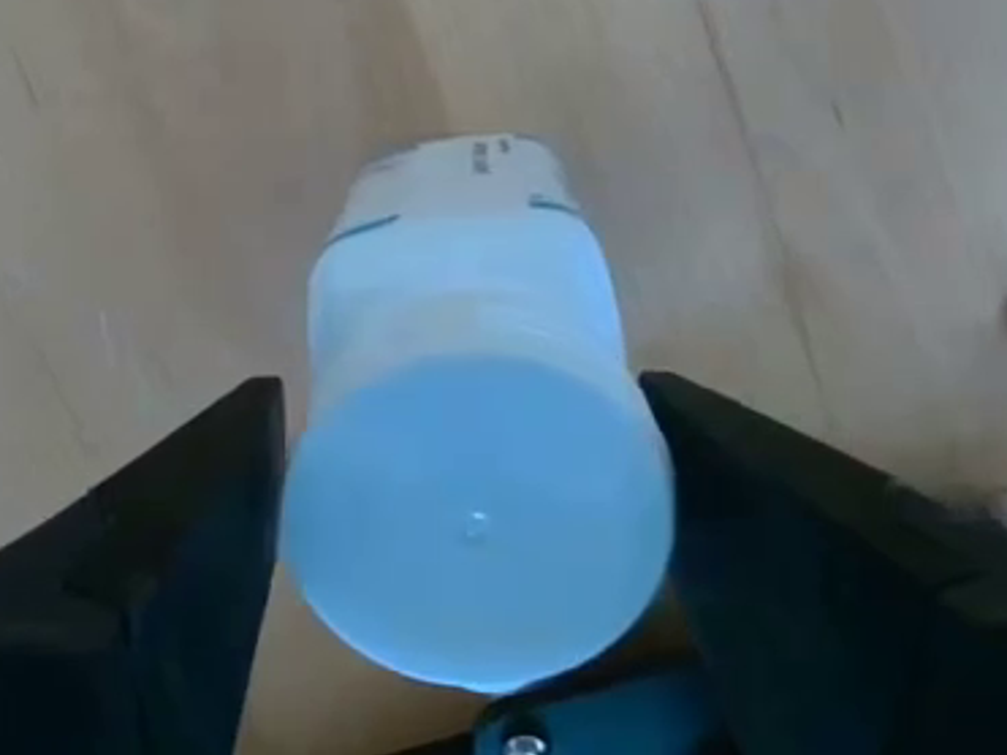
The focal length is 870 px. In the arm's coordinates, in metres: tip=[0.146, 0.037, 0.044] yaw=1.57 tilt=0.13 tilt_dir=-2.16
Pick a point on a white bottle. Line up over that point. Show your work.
White bottle: at (473, 457)
Where the gripper would land: (469, 414)
Offset right in the image ≈ 0.000 m
Offset up in the image ≈ 0.009 m (measured in the arm's xy plane; from this camera angle, the point appears below the landing spot)
Image right, in the arm's axes = (cos(yaw), sin(yaw)) = (cos(1.57), sin(1.57)) = (0.001, 1.000)
Image up, in the arm's axes = (-sin(yaw), cos(yaw)) = (-1.000, 0.001)
Move = offset right × image right + offset up × image up = 0.000 × (0.001, 1.000) + 0.009 × (-1.000, 0.001) = (-0.009, 0.000) m
Target = tip + move = (0.146, 0.037) + (-0.009, 0.000) = (0.137, 0.037) m
Distance to move = √((-0.009)² + 0.000²) = 0.009 m
Lined up before the move (within 0.02 m)? 0.009 < 0.02, so yes
